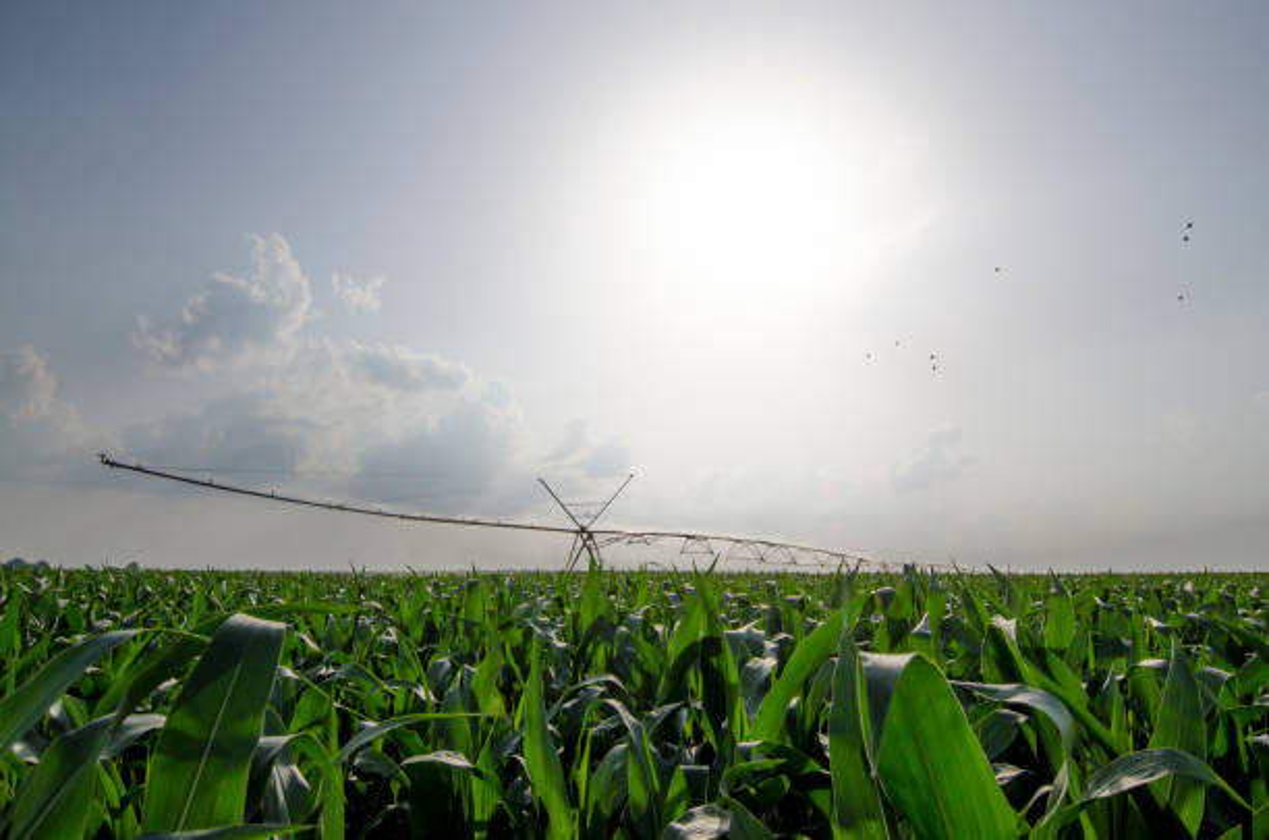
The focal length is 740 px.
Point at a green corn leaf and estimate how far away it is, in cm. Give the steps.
Pixel: (214, 731)
Edge pixels: (173, 830), (258, 619)
Apparent span = sqrt((258 - 173)^2 + (830 - 619)^2) = 227 px
True span ≈ 20.0 cm
Distance from the camera = focal length * true span / apparent span = 740 * 20.0 / 227 = 65.2 cm
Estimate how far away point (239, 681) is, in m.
0.660
